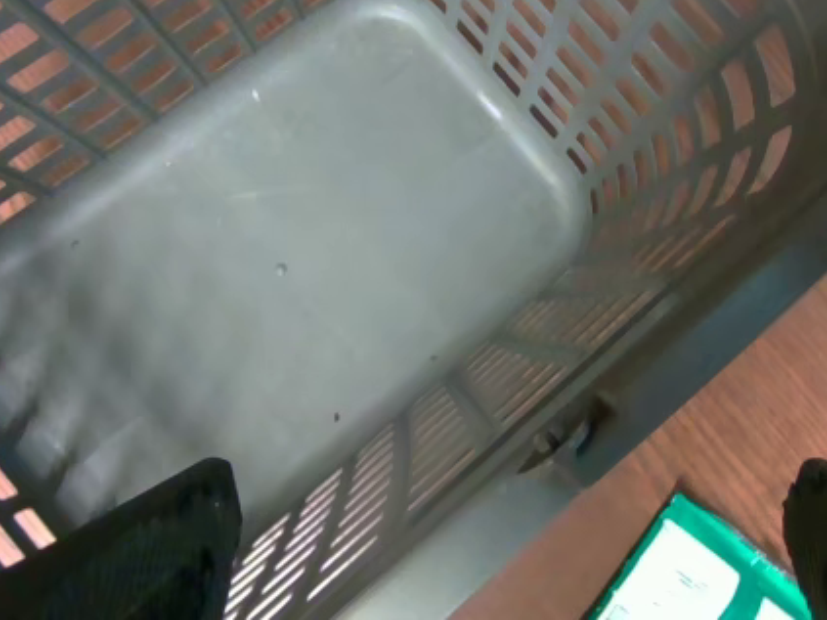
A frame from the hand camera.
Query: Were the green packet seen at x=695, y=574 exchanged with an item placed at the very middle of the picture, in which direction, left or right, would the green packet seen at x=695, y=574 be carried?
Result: left
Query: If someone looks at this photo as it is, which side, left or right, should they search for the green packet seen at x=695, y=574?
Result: right
